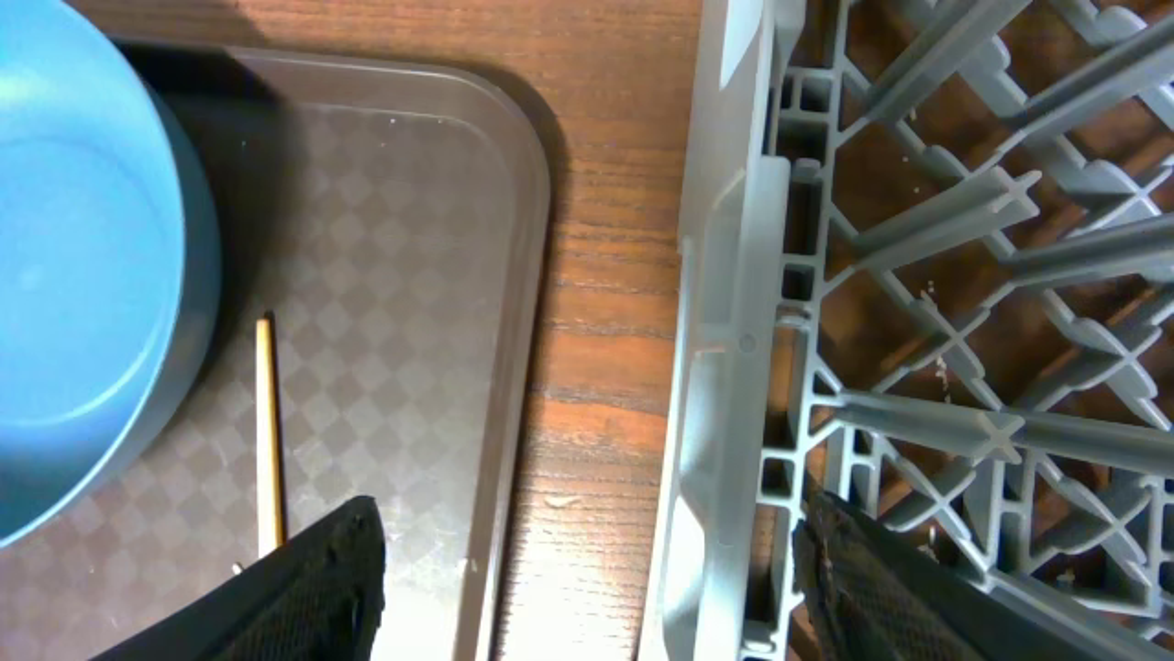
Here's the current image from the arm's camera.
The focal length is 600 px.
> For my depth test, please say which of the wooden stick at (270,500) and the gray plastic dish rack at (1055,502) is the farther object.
The wooden stick lies farther out.
